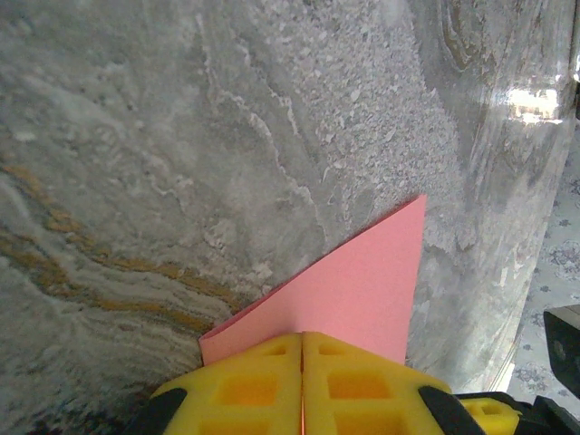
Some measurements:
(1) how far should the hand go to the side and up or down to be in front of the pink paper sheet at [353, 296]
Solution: Right: 17 millimeters, up: 0 millimeters
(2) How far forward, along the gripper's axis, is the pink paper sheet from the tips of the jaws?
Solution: 23 millimeters
